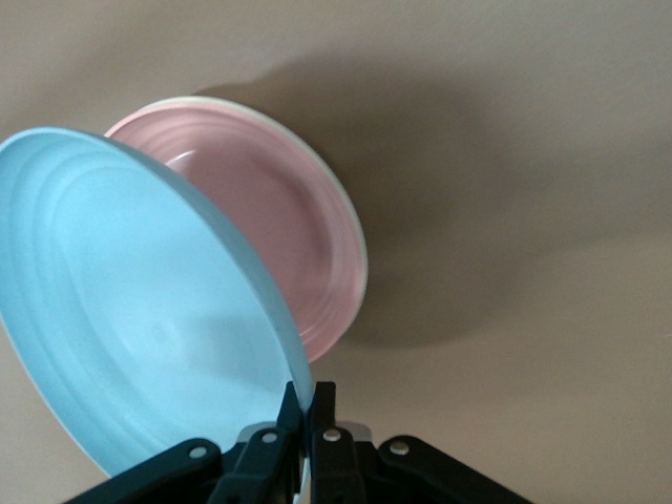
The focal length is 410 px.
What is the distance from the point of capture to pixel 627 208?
21.5cm

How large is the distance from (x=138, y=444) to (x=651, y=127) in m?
0.303

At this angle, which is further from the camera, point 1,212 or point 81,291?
point 81,291

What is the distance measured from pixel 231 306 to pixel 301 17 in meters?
0.160

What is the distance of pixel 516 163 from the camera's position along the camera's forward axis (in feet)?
0.724

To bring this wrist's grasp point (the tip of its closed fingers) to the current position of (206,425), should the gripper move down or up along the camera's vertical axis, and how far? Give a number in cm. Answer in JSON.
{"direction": "down", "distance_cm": 2.5}

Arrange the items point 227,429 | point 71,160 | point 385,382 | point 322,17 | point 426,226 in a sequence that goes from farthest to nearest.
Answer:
point 385,382
point 426,226
point 322,17
point 227,429
point 71,160

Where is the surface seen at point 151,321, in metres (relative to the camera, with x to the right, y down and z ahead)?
(-0.087, 0.032, 0.189)

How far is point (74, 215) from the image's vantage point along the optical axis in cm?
17.2

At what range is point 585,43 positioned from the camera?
0.188m

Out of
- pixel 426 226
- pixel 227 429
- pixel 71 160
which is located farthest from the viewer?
pixel 426 226

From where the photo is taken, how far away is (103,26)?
0.818 feet

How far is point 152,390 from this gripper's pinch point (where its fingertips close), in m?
0.094

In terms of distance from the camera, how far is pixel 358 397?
0.332 m

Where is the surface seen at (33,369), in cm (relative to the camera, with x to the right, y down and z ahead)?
(-15.4, 5.8, 20.3)

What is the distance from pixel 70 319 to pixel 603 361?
1.027ft

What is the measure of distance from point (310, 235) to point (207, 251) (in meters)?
0.106

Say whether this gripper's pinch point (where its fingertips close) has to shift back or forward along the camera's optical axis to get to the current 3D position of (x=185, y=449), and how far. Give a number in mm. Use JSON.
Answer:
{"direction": "back", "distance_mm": 56}

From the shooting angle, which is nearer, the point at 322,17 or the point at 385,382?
the point at 322,17

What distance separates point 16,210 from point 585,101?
265 mm

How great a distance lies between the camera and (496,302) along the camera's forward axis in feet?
0.861

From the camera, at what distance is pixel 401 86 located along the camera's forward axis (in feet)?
0.719

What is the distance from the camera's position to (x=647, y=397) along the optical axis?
0.262 metres

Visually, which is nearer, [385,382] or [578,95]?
[578,95]

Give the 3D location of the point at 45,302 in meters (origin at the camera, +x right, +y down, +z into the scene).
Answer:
(-0.145, 0.024, 0.199)

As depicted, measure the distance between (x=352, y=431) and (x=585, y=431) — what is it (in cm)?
24.4

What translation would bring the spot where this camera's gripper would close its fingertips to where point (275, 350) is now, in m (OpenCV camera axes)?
(-0.015, -0.021, 0.000)
